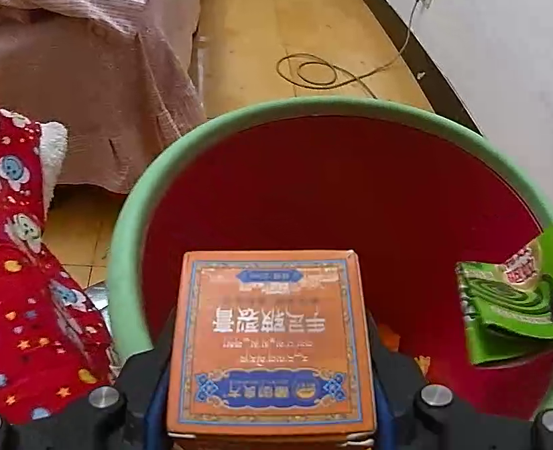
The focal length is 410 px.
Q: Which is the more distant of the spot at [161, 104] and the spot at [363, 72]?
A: The spot at [363, 72].
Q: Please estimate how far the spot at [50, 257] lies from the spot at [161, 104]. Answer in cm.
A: 43.1 centimeters.
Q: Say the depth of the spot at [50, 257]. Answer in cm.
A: 31.1 centimeters.
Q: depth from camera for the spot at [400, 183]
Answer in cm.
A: 28.7 centimeters.
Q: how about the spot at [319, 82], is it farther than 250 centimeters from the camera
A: No.
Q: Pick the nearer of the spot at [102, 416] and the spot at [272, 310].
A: The spot at [102, 416].
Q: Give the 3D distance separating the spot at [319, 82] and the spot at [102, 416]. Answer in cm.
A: 138.0 centimeters.
